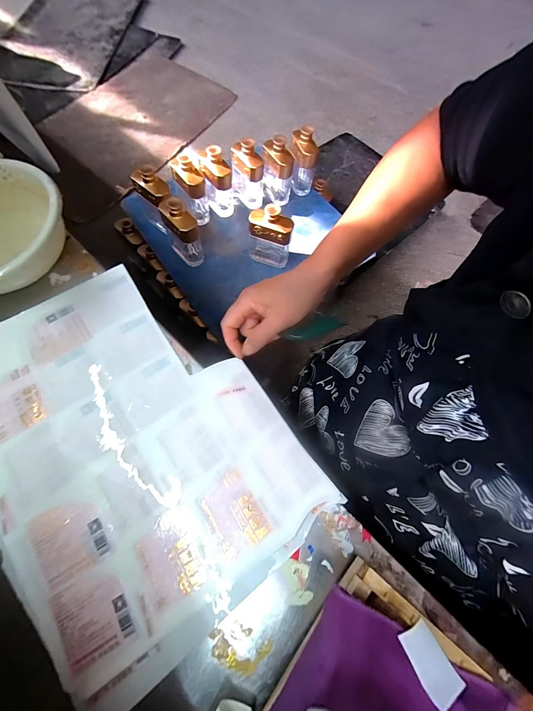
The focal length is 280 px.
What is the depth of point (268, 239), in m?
0.708
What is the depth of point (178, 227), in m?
0.684
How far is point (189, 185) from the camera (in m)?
0.733
